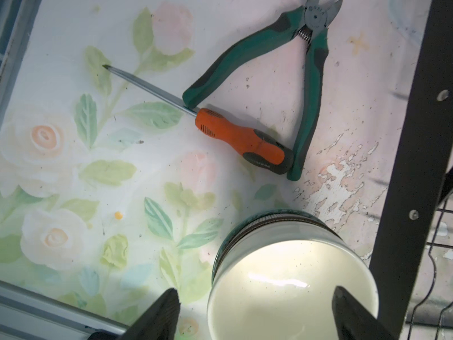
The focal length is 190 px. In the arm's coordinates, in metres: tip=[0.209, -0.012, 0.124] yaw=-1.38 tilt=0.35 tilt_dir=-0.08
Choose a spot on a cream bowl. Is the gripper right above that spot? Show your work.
Cream bowl: at (292, 291)
Going straight down, the gripper lands at: (240, 219)
Gap right in the picture ≈ 0.043 m
Gap up in the picture ≈ -0.046 m
Picture right, in the arm's axes = (cos(yaw), sin(yaw)) = (cos(-1.38), sin(-1.38)) = (0.190, -0.982)
Picture up, in the arm's axes = (-sin(yaw), cos(yaw)) = (0.982, 0.190)
Move = gap right × picture right + gap up × picture up = 0.043 × (0.190, -0.982) + (-0.046) × (0.982, 0.190) = (-0.037, -0.051) m
Goal = tip + move = (0.209, -0.012) + (-0.037, -0.051) = (0.172, -0.063) m
Length of the move = √((-0.037)² + (-0.051)²) = 0.063 m
Lined up (within 0.02 m)? 0.063 ≥ 0.02, so no
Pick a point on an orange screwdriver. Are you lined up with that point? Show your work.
Orange screwdriver: at (244, 141)
Going straight down, the gripper lands at: (240, 219)
Gap right in the picture ≈ 0.003 m
Gap up in the picture ≈ 0.078 m
Picture right, in the arm's axes = (cos(yaw), sin(yaw)) = (cos(-1.38), sin(-1.38)) = (0.190, -0.982)
Picture up, in the arm's axes = (-sin(yaw), cos(yaw)) = (0.982, 0.190)
Move = gap right × picture right + gap up × picture up = 0.003 × (0.190, -0.982) + 0.078 × (0.982, 0.190) = (0.077, 0.012) m
Goal = tip + move = (0.209, -0.012) + (0.077, 0.012) = (0.286, 0.000) m
Length of the move = √(0.077² + 0.012²) = 0.078 m
Lined up (within 0.02 m)? 0.078 ≥ 0.02, so no
